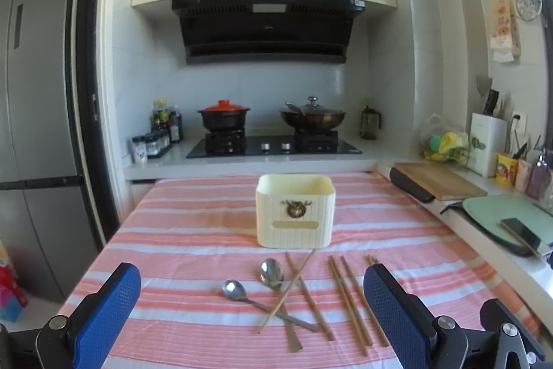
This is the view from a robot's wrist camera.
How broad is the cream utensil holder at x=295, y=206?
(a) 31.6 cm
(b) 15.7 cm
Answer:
(b)
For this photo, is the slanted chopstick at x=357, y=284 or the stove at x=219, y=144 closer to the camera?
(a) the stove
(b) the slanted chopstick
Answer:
(b)
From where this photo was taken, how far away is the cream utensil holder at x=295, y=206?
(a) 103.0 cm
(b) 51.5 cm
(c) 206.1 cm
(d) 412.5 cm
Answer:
(b)
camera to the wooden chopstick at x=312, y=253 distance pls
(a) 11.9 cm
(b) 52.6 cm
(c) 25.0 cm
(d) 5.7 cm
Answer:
(b)
